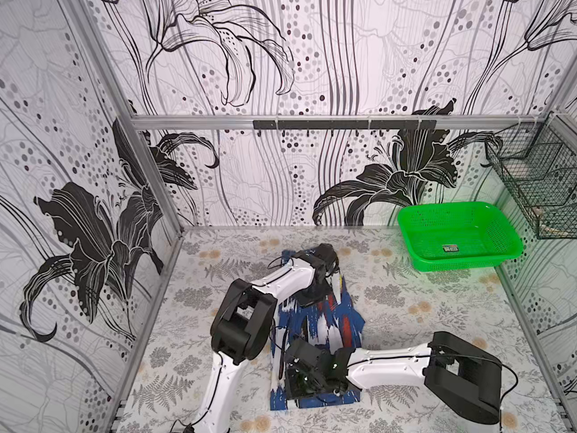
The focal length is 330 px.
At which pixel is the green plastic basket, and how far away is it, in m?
(435, 239), 1.185 m
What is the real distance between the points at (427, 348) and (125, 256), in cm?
86.4
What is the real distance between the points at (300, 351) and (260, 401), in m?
0.263
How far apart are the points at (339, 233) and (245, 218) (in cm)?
36.4
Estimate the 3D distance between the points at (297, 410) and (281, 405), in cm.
4.3
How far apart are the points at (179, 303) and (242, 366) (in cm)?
53.1
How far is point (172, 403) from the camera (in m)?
0.843
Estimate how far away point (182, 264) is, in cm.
114.0
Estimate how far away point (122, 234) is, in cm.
93.6
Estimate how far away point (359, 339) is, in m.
0.923
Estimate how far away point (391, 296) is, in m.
1.045
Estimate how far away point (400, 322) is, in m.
0.986
